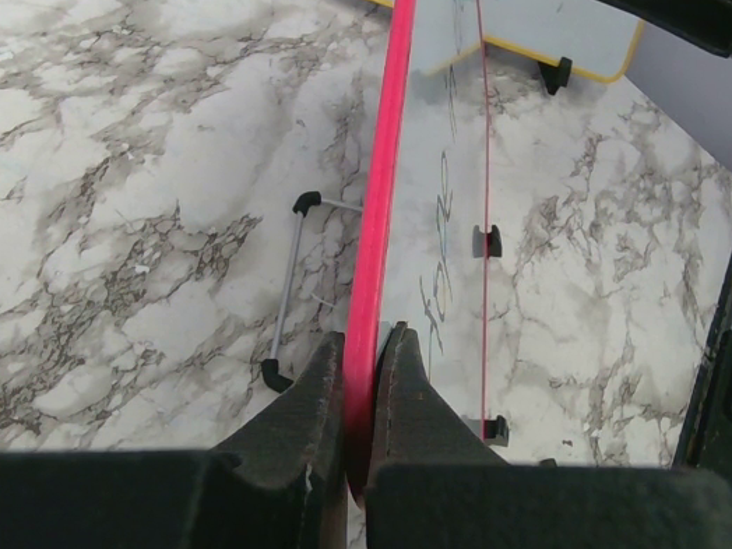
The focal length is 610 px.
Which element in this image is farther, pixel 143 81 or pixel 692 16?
pixel 143 81

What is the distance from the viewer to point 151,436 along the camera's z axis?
34.0cm

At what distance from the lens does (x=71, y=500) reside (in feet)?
0.114

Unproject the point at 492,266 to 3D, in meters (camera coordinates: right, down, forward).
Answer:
(0.108, -0.007, 0.510)

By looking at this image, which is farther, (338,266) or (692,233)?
(692,233)

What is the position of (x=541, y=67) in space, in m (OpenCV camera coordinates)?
(0.198, -0.233, 0.667)

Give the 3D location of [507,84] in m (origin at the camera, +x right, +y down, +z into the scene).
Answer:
(0.154, -0.206, 0.643)

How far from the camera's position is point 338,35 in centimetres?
55.8

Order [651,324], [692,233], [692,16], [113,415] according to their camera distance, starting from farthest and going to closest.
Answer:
1. [692,233]
2. [651,324]
3. [113,415]
4. [692,16]

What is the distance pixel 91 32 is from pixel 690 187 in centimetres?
64.9

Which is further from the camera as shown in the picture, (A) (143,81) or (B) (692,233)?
(B) (692,233)

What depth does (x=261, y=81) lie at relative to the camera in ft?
1.616

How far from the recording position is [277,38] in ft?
1.715

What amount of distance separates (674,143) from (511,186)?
0.315m

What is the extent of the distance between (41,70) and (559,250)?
43.8cm

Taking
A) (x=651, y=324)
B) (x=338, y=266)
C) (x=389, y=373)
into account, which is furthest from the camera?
(x=651, y=324)

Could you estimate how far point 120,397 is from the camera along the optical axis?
34.3cm

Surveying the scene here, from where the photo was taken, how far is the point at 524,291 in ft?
1.678

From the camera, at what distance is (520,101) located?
2.095 feet

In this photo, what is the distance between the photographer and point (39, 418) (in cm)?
32.3

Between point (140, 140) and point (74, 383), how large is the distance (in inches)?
6.84

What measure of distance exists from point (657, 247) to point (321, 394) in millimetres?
608

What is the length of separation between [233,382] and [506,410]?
20.2 cm
